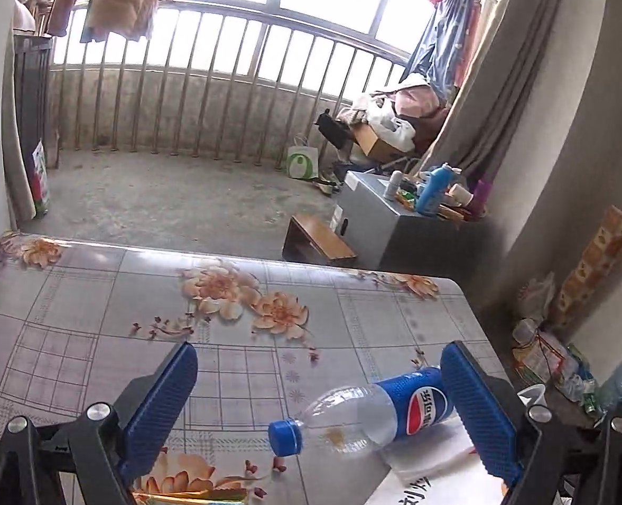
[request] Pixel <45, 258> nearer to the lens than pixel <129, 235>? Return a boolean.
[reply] true
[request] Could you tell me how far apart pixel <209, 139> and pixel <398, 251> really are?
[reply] about 5.1 ft
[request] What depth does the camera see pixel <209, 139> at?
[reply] about 6.7 ft
